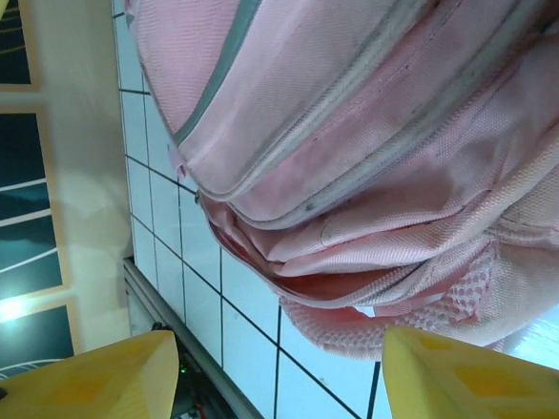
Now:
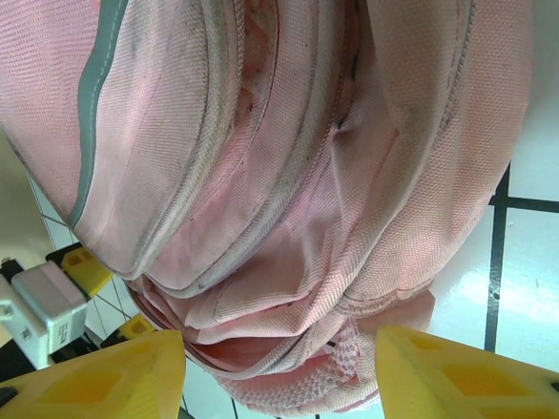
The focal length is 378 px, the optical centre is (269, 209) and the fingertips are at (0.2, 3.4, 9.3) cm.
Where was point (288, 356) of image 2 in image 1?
[400, 284]
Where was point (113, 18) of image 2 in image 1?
out of view
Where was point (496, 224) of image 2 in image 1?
out of view
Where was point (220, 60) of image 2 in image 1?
out of view
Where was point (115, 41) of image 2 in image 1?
out of view
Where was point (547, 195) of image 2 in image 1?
out of view
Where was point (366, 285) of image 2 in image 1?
[529, 205]
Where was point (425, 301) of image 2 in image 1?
out of view
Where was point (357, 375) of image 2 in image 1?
[476, 314]
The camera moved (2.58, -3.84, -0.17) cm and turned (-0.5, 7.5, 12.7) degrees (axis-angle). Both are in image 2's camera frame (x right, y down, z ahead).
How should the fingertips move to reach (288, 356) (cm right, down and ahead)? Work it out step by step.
In image 1: (400, 284)
Lens distortion: small
Corrected for the turn = (400, 284) rotated by (0.5, -7.5, -12.7) degrees = (359, 254)
Disparity in y = 254 - 356 = -102 px
Pixels from centre = 254 - 209 = 45 px
Depth = (focal length · move down - pixels from centre · move ahead) / disparity = (378 · (-3.84) - 45 · (-0.17)) / (-102) = (-1451.52 - (-7.65)) / (-102) = -1443.87 / (-102) = 14.2 cm
Right of the camera = (x - centre x) · depth / focal length = (288 - 269) · 14.2 / 378 = 0.7 cm
Down from the camera = (y - centre y) · depth / focal length = (356 - 209) · 14.2 / 378 = 5.5 cm
Offset = (right, down, depth) - fingertips = (0.7, 5.5, 14.2) - (0.2, 3.4, 9.3) = (0.5, 2.1, 4.9) cm
Between the fingers? no
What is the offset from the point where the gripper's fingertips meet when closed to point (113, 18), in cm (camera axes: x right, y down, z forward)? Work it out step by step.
In image 1: out of view, so can't triangulate
Depth ≈ 11.2 cm
Right of the camera = (x - centre x) · depth / focal length = (113 - 269) · 11.2 / 378 = -4.6 cm
Down from the camera = (y - centre y) · depth / focal length = (18 - 209) · 11.2 / 378 = -5.7 cm
Offset = (right, down, depth) - fingertips = (-4.6, -5.7, 11.2) - (0.2, 3.4, 9.3) = (-4.8, -9.1, 1.9) cm
Between the fingers? no
